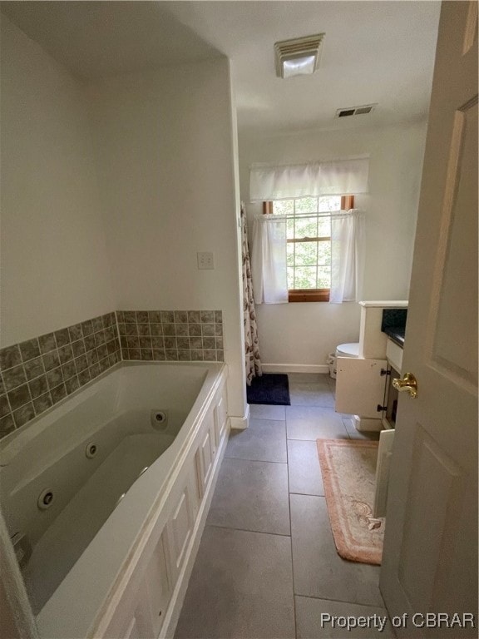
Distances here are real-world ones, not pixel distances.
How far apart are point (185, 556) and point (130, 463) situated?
2.02 feet

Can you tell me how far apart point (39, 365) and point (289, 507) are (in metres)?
1.52

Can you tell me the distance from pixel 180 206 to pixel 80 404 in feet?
4.43

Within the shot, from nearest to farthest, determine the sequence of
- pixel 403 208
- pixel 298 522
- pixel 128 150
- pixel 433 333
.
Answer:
pixel 433 333
pixel 298 522
pixel 128 150
pixel 403 208

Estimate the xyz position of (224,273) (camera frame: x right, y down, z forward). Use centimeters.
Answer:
(-11, -32, 169)

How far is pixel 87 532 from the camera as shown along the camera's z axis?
1.06m

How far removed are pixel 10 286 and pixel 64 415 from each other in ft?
2.27

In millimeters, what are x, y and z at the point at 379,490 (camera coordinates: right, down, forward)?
(597, 728, 1046)

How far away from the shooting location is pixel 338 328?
2680 mm

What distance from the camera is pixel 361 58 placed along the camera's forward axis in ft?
4.64

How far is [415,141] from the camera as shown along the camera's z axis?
218 centimetres

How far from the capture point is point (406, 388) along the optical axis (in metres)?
0.74

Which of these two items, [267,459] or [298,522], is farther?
[267,459]

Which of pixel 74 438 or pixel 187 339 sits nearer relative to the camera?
pixel 74 438

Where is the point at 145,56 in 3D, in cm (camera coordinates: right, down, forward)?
(-52, -145, 135)

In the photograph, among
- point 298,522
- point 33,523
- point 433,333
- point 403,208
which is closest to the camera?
point 433,333

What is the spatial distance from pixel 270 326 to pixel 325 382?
2.73 ft

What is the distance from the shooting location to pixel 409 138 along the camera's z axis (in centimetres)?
219

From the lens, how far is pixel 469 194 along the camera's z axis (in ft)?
1.70

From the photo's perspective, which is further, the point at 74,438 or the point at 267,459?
the point at 267,459

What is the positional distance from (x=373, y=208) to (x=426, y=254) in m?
2.08

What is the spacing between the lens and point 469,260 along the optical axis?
52 cm

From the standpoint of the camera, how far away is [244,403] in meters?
1.94
